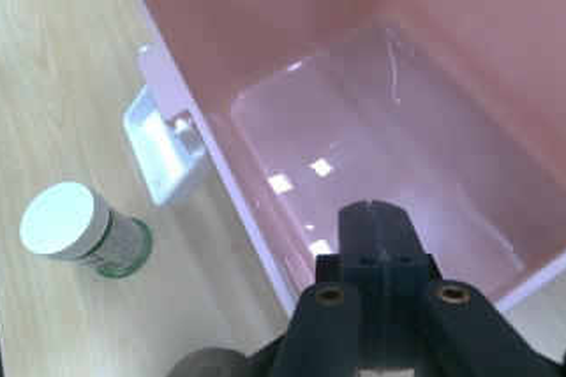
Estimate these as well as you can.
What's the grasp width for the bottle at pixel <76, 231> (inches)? about 1.4 inches
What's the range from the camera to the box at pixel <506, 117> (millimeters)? about 236 millimeters
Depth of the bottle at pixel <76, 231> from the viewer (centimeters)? about 19.0 centimeters
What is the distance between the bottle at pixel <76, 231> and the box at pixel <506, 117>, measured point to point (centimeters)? about 24.9 centimeters
